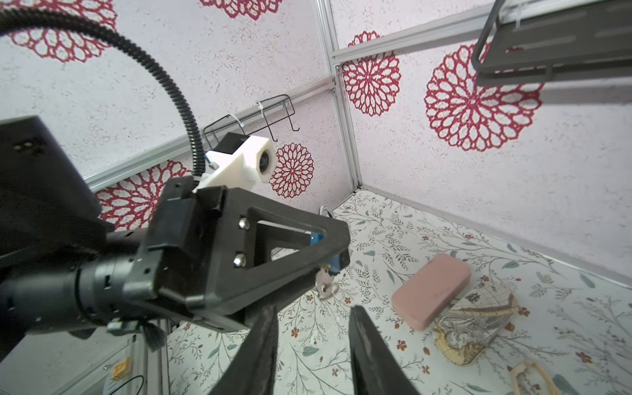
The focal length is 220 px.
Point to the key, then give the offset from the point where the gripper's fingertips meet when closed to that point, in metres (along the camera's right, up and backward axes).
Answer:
[324, 284], offset (0.008, -0.005, -0.046)

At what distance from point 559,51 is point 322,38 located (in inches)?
21.54

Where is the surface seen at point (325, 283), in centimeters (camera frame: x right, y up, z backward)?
(0.7, -5.4, -13.9)

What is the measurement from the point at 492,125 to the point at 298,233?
20.14 inches

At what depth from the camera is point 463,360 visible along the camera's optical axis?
0.329m

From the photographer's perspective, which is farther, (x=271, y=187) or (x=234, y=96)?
(x=271, y=187)

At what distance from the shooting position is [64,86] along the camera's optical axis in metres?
0.401

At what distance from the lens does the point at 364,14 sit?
1.843 feet

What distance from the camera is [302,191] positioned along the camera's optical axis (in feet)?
2.523

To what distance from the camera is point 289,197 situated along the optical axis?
0.743m

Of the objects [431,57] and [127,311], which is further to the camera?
[431,57]

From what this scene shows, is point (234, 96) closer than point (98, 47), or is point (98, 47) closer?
point (98, 47)

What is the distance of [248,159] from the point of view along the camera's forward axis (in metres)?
0.187

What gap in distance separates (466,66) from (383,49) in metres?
0.189

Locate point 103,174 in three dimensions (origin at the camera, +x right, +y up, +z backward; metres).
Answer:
(-0.424, 0.034, -0.443)

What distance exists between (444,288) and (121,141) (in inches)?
27.78

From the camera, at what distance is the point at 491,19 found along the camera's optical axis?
33.3cm

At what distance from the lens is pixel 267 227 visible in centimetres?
15.9
